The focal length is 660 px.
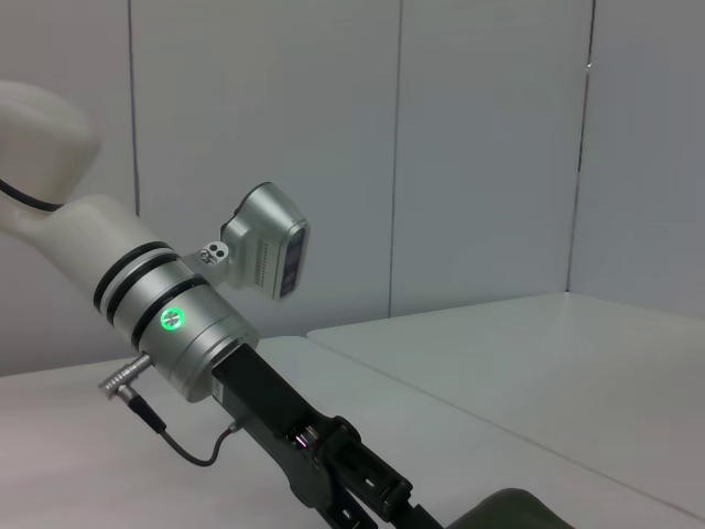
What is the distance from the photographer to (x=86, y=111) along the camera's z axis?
0.78 m

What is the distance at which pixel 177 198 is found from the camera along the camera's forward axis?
0.85 metres

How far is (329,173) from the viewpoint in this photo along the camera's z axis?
957 mm

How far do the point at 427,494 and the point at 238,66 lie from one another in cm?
59.0

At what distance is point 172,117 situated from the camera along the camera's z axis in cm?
83.0

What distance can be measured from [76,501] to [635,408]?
1.747 feet

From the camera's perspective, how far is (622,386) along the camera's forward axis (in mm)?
762

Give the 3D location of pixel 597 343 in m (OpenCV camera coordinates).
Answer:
(0.331, 0.107, 0.933)

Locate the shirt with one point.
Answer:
[518, 513]

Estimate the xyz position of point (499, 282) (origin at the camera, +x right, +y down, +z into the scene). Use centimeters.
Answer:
(24.8, 2.9, 118.3)

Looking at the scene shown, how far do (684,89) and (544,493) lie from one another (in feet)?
2.55

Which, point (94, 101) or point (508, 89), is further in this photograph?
point (508, 89)

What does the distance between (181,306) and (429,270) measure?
72.8 centimetres

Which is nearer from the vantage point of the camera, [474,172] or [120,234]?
[120,234]

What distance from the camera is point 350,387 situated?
2.418 feet

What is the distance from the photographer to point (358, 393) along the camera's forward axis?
0.72 m

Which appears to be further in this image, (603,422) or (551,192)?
(551,192)

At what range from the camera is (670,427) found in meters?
0.65
